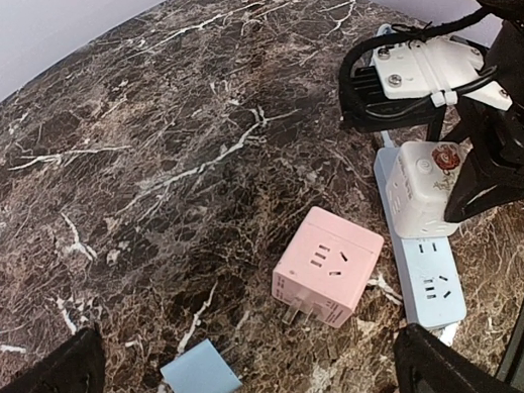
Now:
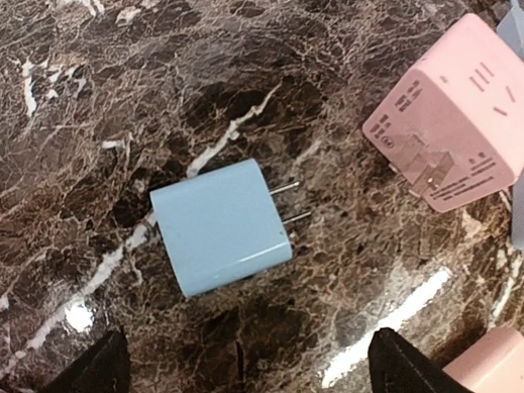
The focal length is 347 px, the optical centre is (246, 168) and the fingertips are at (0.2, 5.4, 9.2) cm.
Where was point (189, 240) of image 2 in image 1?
[186, 388]
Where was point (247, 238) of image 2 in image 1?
[215, 381]
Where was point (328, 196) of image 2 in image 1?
[261, 342]
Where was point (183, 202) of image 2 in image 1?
[178, 369]
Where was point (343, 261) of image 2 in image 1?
[280, 375]
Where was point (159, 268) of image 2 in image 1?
out of view
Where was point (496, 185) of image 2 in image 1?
[346, 313]
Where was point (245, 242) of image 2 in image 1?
[214, 383]
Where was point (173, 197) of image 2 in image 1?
[172, 368]
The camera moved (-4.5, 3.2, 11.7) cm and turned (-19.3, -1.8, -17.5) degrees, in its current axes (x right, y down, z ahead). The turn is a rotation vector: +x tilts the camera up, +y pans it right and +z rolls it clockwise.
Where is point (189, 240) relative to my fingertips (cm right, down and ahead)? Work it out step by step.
In image 1: (186, 388)
Lens distortion: too large to triangulate
Depth by eye ≈ 11.7 cm
Right of the camera = (x - centre x) * depth / focal length = (189 - 246) * 11.7 / 347 = -1.9 cm
Down from the camera = (y - centre y) * depth / focal length = (240 - 168) * 11.7 / 347 = 2.4 cm
From the fingertips = (right, down, depth) - fingertips = (-1.9, 2.4, 11.7) - (0.2, 5.4, 9.2) = (-2.1, -3.0, 2.5) cm
If I closed now, would that point be between the fingertips? no
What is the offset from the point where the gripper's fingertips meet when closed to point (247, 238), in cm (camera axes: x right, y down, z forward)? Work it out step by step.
In image 1: (215, 381)
Lens distortion: too large to triangulate
Depth by eye ≈ 11.9 cm
Right of the camera = (x - centre x) * depth / focal length = (247 - 246) * 11.9 / 347 = 0.0 cm
Down from the camera = (y - centre y) * depth / focal length = (238 - 168) * 11.9 / 347 = 2.4 cm
From the fingertips = (right, down, depth) - fingertips = (0.0, 2.4, 11.9) - (0.2, 5.4, 9.2) = (-0.2, -3.0, 2.7) cm
If I closed now, would that point be between the fingertips? no
